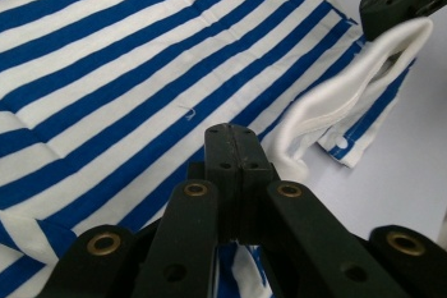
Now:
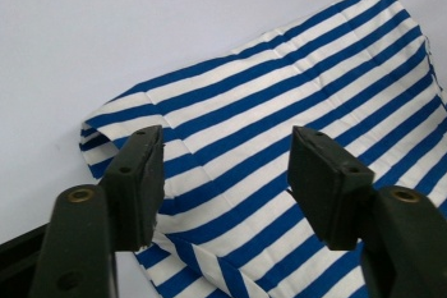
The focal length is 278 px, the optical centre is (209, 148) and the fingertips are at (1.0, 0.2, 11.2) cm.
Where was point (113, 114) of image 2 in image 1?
out of view
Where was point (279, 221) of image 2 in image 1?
[124, 168]
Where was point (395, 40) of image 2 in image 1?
out of view
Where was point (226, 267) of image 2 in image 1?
[53, 231]
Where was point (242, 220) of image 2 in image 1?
[74, 171]
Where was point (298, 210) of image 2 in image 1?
[149, 152]
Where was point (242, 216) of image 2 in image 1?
[74, 166]
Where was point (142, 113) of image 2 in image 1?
out of view
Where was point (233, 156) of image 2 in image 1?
[63, 96]
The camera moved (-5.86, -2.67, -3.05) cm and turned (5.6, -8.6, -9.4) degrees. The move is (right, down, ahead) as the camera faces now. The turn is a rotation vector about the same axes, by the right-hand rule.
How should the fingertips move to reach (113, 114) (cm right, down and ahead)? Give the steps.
In image 1: out of view, so can't triangulate
Estimated depth: about 16.5 cm
Right of the camera = (x - centre x) * depth / focal length = (113 - 209) * 16.5 / 278 = -5.7 cm
Down from the camera = (y - centre y) * depth / focal length = (114 - 148) * 16.5 / 278 = -2.0 cm
From the fingertips = (right, down, depth) - fingertips = (-5.7, -2.0, 16.5) - (1.0, 0.2, 11.2) = (-6.7, -2.2, 5.3) cm
Would the fingertips close on that exact spot? no
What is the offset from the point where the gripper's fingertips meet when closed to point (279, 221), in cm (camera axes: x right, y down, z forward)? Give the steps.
In image 1: (124, 168)
Lens distortion: small
Corrected for the turn = (124, 168) rotated by (-5.6, 8.6, 9.4) degrees = (163, 184)
Shift in x = 163 - 279 = -116 px
Pixels from centre = 163 - 209 = -46 px
Depth = (focal length * move right - pixels from centre * move ahead) / shift = (278 * (-5.86) - (-46) * (-3.05)) / (-116) = (-1629.08 - 140.3) / (-116) = -1769.38 / (-116) = 15.3 cm
Right of the camera = (x - centre x) * depth / focal length = (279 - 209) * 15.3 / 278 = 3.9 cm
Down from the camera = (y - centre y) * depth / focal length = (221 - 148) * 15.3 / 278 = 4.0 cm
From the fingertips = (right, down, depth) - fingertips = (3.9, 4.0, 15.3) - (1.0, 0.2, 11.2) = (2.9, 3.8, 4.1) cm
Would the fingertips close on that exact spot? no
